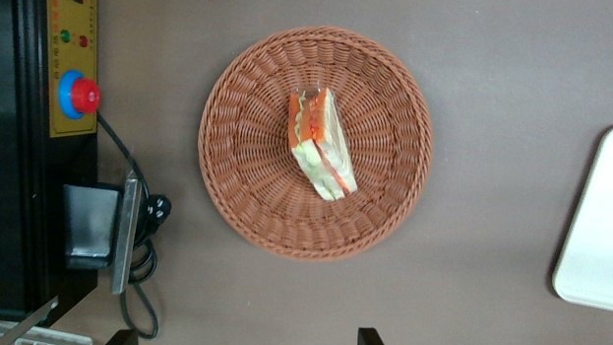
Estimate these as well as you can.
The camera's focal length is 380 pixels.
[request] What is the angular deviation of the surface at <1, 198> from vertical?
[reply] 89°
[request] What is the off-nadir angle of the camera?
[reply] 9°
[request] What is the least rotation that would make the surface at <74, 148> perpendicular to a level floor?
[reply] 1°
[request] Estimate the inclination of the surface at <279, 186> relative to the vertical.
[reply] 88°
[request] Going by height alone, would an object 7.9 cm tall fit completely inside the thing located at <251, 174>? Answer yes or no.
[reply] No
